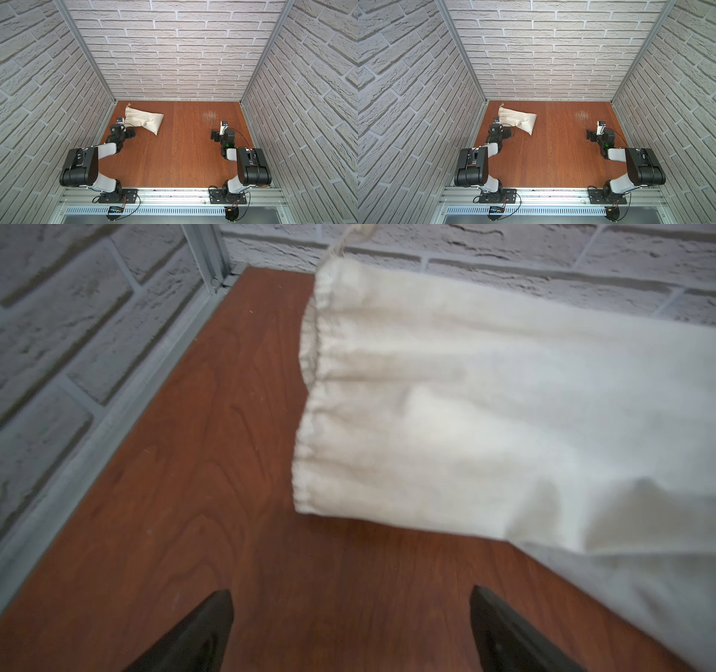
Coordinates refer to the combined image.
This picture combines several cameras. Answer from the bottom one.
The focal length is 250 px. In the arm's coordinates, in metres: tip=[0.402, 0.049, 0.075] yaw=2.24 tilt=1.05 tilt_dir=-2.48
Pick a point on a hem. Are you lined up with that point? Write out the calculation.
Hem: at (310, 399)
Spot straight below the gripper: (349, 609)
Gap right in the picture ≈ -0.026 m
Gap up in the picture ≈ 0.104 m
Picture right, in the arm's axes = (cos(yaw), sin(yaw)) = (cos(2.24), sin(2.24)) = (-0.620, 0.784)
Picture up, in the arm's axes = (-sin(yaw), cos(yaw)) = (-0.784, -0.620)
Move = gap right × picture right + gap up × picture up = -0.026 × (-0.620, 0.784) + 0.104 × (-0.784, -0.620) = (-0.065, -0.085) m
New position = tip + move = (0.402, 0.049) + (-0.065, -0.085) = (0.337, -0.036) m
Distance to move = √((-0.065)² + (-0.085)²) = 0.107 m
Lined up (within 0.02 m)? 0.107 ≥ 0.02, so no
